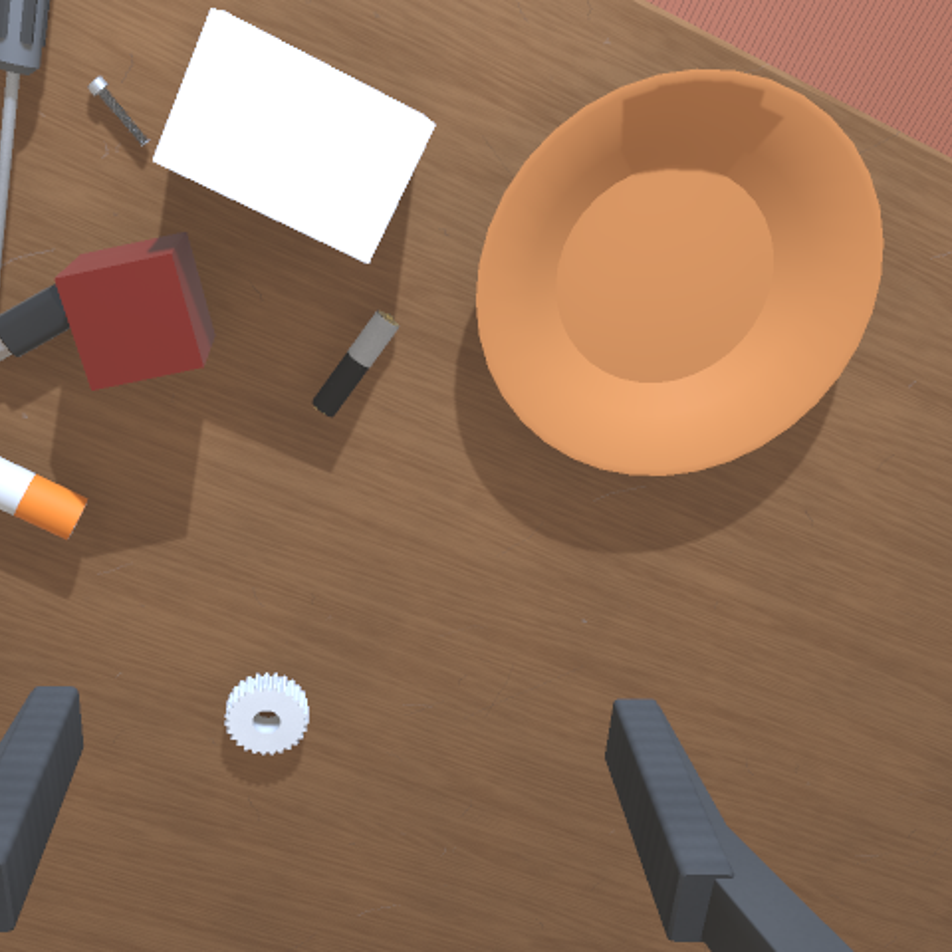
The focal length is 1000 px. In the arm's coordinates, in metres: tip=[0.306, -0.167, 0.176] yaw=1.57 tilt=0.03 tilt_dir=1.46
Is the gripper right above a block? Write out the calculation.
Block: pixel (137, 310)
Where the gripper would land: (334, 351)
Gap right in the image ≈ -0.067 m
Gap up in the image ≈ 0.025 m
Image right, in the arm's axes = (cos(yaw), sin(yaw)) = (cos(1.57), sin(1.57)) = (0.001, 1.000)
Image up, in the arm's axes = (-sin(yaw), cos(yaw)) = (-1.000, 0.001)
Move = gap right × image right + gap up × image up = -0.067 × (0.001, 1.000) + 0.025 × (-1.000, 0.001) = (-0.025, -0.067) m
Target = tip + move = (0.306, -0.167) + (-0.025, -0.067) = (0.281, -0.234) m
Length of the move = √((-0.025)² + (-0.067)²) = 0.072 m
Lined up (within 0.02 m)? 0.072 ≥ 0.02, so no
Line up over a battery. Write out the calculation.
Battery: pixel (356, 363)
Where the gripper would land: (334, 351)
Gap right in the image ≈ 0.008 m
Gap up in the image ≈ -0.001 m
Image right, in the arm's axes = (cos(yaw), sin(yaw)) = (cos(1.57), sin(1.57)) = (0.001, 1.000)
Image up, in the arm's axes = (-sin(yaw), cos(yaw)) = (-1.000, 0.001)
Move = gap right × image right + gap up × image up = 0.008 × (0.001, 1.000) + (-0.001) × (-1.000, 0.001) = (0.001, 0.008) m
Target = tip + move = (0.306, -0.167) + (0.001, 0.008) = (0.307, -0.159) m
Length of the move = √(0.001² + 0.008²) = 0.008 m
Lined up before the move (within 0.02 m)? 0.008 < 0.02, so yes
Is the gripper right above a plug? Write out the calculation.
Plug: pixel (18, 330)
Where the gripper would land: (334, 351)
Gap right in the image ≈ -0.115 m
Gap up in the image ≈ 0.009 m
Image right, in the arm's axes = (cos(yaw), sin(yaw)) = (cos(1.57), sin(1.57)) = (0.001, 1.000)
Image up, in the arm's axes = (-sin(yaw), cos(yaw)) = (-1.000, 0.001)
Move = gap right × image right + gap up × image up = -0.115 × (0.001, 1.000) + 0.009 × (-1.000, 0.001) = (-0.009, -0.115) m
Target = tip + move = (0.306, -0.167) + (-0.009, -0.115) = (0.297, -0.282) m
Length of the move = √((-0.009)² + (-0.115)²) = 0.115 m
Lined up (within 0.02 m)? 0.115 ≥ 0.02, so no
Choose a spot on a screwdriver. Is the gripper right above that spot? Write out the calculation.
Screwdriver: pixel (12, 56)
Where the gripper would land: (334, 351)
Gap right in the image ≈ -0.107 m
Gap up in the image ≈ 0.101 m
Image right, in the arm's axes = (cos(yaw), sin(yaw)) = (cos(1.57), sin(1.57)) = (0.001, 1.000)
Image up, in the arm's axes = (-sin(yaw), cos(yaw)) = (-1.000, 0.001)
Move = gap right × image right + gap up × image up = -0.107 × (0.001, 1.000) + 0.101 × (-1.000, 0.001) = (-0.101, -0.107) m
Target = tip + move = (0.306, -0.167) + (-0.101, -0.107) = (0.205, -0.274) m
Length of the move = √((-0.101)² + (-0.107)²) = 0.147 m
Lined up (within 0.02 m)? 0.147 ≥ 0.02, so no
